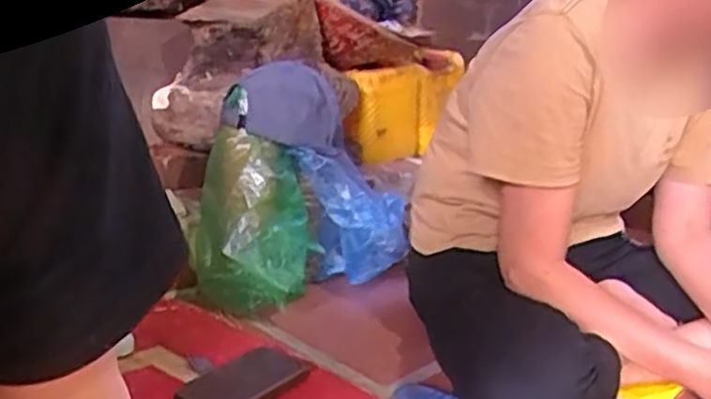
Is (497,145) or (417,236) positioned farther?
(417,236)

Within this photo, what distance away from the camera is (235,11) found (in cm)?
116.2

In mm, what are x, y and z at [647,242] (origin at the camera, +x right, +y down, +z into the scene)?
(412, 60, 1031)

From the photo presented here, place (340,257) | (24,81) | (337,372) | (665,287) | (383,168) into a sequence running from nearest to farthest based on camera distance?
(24,81) → (337,372) → (665,287) → (340,257) → (383,168)

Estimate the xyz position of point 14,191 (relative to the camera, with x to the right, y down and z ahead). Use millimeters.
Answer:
(-104, -2, 224)

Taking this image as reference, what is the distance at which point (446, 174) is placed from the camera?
0.99 meters

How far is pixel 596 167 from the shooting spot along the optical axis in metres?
0.84

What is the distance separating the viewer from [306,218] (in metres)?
1.05

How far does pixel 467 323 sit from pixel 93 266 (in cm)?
58.5

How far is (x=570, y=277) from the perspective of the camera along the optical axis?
2.695ft

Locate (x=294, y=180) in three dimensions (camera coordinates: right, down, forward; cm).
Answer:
(-8.3, -2.6, 100.8)

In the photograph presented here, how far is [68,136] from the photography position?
22.8 cm

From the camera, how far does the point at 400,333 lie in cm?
101.9

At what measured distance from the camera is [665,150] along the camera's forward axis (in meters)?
0.88

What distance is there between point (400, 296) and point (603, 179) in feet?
1.17

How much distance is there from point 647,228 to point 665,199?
0.07 m

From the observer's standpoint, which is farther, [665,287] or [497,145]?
[665,287]

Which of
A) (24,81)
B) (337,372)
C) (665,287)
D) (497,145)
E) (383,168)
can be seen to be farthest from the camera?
(383,168)

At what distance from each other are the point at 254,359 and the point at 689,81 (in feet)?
1.94

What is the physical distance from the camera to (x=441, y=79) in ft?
4.75

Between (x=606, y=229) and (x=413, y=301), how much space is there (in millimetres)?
286

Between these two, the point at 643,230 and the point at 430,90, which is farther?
the point at 430,90

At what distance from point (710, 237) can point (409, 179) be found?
0.58 meters
